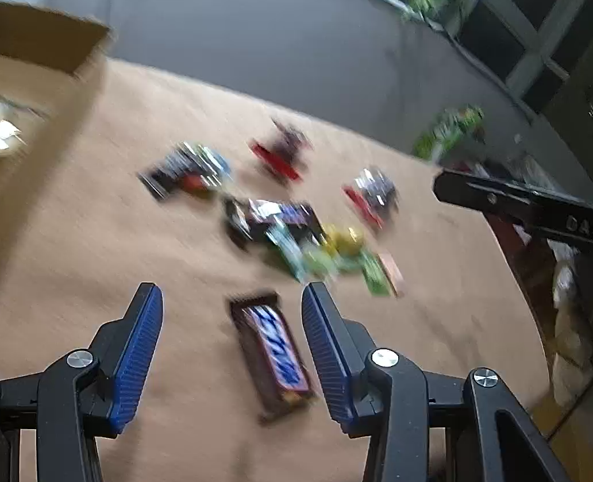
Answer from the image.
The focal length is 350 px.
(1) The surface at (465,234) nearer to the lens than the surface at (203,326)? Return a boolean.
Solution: false
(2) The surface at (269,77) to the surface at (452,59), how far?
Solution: 540 millimetres
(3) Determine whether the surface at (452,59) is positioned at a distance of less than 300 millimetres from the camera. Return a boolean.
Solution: false
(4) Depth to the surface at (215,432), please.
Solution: 168 millimetres
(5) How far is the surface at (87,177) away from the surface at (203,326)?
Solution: 134 millimetres
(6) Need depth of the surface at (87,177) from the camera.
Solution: 217 millimetres
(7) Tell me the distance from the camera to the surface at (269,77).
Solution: 800 millimetres
